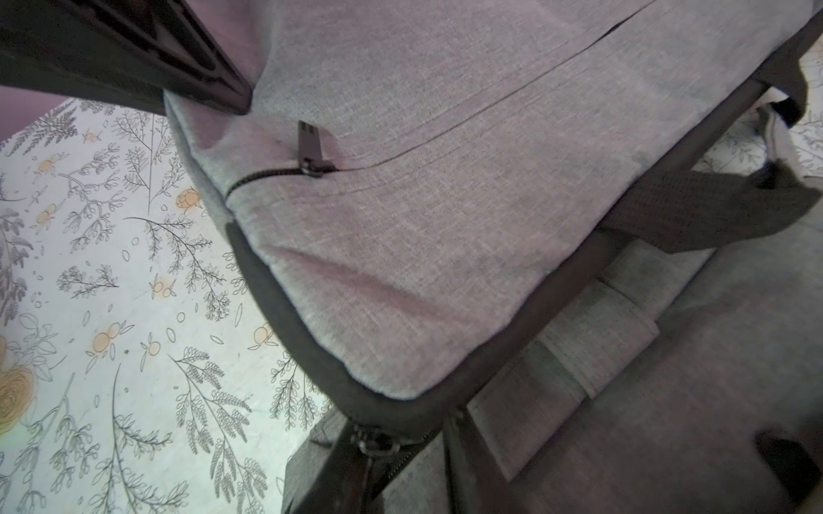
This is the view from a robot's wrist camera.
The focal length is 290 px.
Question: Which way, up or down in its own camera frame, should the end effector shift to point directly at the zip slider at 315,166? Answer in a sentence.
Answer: Shift up.

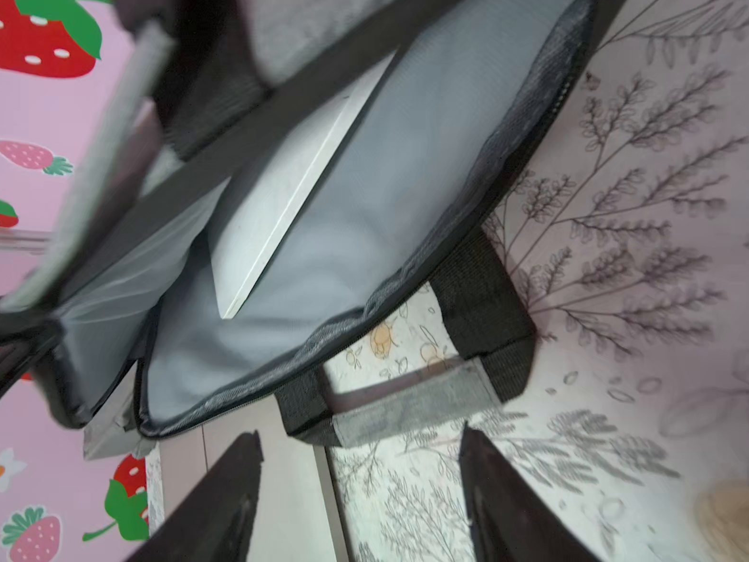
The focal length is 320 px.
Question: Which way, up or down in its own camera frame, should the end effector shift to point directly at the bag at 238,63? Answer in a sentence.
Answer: Shift up.

